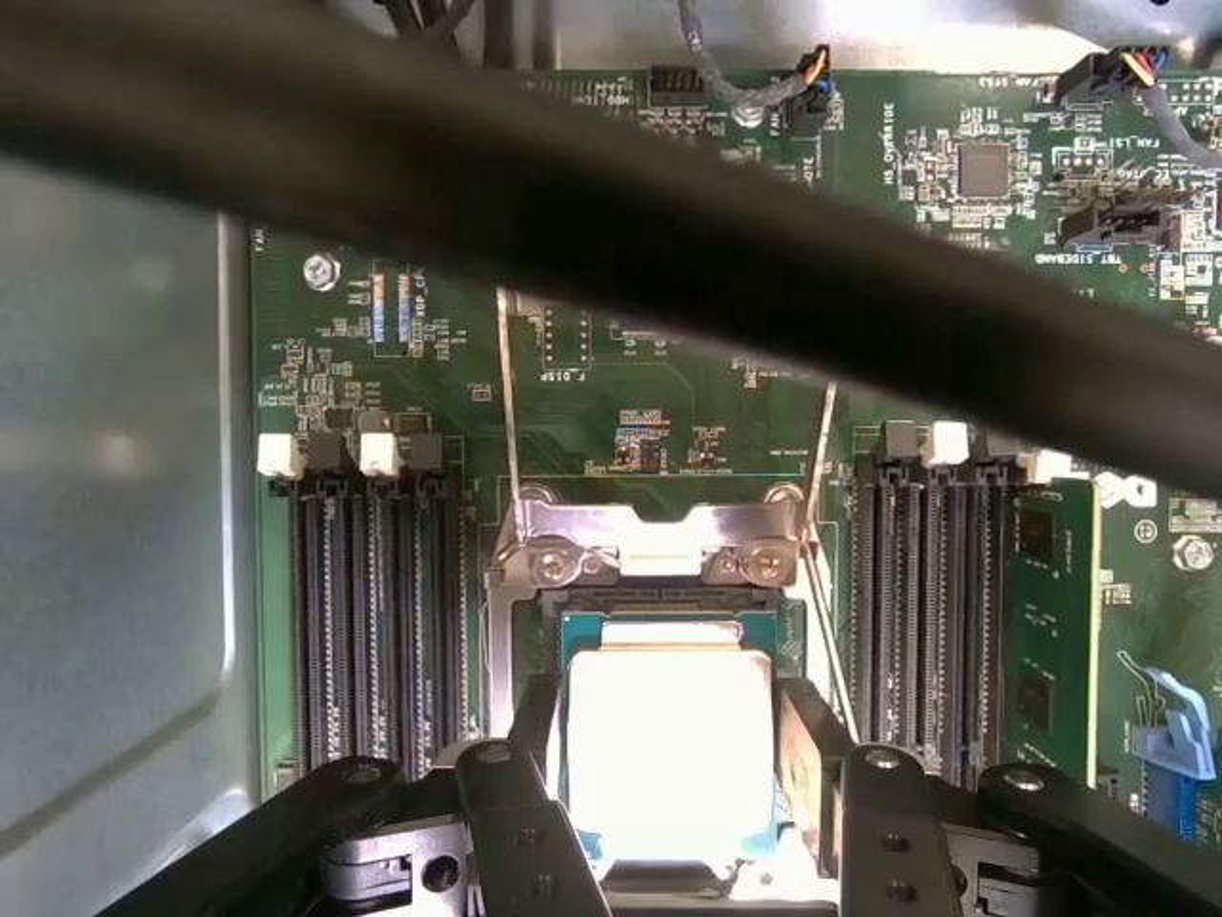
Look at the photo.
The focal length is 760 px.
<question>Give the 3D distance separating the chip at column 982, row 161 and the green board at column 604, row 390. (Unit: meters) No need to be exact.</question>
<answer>0.10 meters</answer>
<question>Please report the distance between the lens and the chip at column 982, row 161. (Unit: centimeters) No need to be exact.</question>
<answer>16 centimeters</answer>
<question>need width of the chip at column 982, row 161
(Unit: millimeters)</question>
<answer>11 millimeters</answer>
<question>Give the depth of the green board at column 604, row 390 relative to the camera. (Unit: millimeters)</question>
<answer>166 millimeters</answer>
